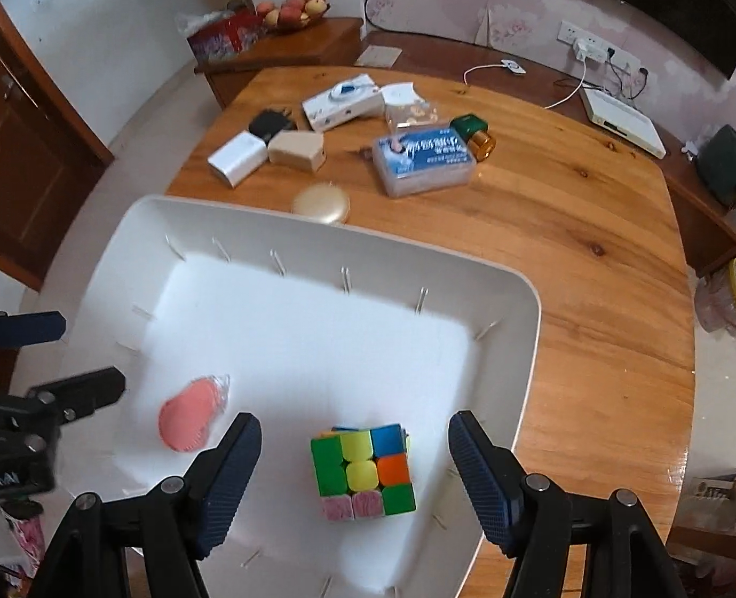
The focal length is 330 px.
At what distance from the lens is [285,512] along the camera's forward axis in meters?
0.202

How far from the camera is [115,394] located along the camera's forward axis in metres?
0.112

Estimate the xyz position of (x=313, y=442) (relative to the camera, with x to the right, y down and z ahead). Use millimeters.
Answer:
(-31, 82, 174)

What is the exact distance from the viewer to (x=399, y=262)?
0.669 feet

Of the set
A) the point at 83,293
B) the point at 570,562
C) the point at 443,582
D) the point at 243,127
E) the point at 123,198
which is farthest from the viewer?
the point at 123,198

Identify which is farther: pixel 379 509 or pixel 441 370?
pixel 441 370

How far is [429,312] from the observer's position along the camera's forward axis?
9.82 inches

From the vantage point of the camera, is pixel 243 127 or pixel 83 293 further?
pixel 83 293

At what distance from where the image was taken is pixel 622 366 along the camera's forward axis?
23.0 cm

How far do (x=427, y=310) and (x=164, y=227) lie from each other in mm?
235

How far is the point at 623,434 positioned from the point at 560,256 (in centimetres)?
17.4

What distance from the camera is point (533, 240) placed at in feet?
0.915

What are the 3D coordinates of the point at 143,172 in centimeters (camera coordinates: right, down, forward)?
(-111.1, -66.9, 128.8)

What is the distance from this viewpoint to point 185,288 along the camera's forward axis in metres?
0.274

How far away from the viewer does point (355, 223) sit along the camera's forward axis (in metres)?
0.292

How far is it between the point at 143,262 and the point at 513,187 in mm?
359

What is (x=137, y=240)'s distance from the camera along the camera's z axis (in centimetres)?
22.6

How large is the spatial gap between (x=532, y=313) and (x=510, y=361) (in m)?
0.034

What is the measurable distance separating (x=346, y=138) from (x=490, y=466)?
1.139 feet

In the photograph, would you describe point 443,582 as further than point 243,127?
No

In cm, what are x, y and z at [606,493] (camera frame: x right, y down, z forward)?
(20.7, 15.7, 18.9)

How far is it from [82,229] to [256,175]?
5.370 ft

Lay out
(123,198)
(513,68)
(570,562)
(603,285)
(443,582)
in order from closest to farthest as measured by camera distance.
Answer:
(443,582), (570,562), (603,285), (513,68), (123,198)
